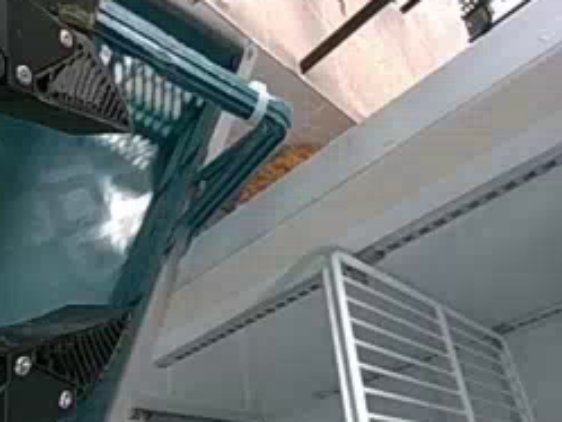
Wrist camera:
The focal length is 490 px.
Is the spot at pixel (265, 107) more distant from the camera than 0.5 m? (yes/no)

No.

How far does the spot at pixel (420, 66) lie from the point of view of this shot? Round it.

Approximately 2.35 m.

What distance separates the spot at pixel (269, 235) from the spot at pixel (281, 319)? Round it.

Approximately 0.15 m.

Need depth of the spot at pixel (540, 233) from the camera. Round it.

Approximately 0.40 m.

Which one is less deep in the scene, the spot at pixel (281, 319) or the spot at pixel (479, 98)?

The spot at pixel (479, 98).

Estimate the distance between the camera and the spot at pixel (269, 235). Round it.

Approximately 0.36 m.

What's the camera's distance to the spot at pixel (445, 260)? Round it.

Approximately 0.42 m.

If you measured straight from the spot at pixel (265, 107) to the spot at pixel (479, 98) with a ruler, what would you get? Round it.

Approximately 0.14 m.

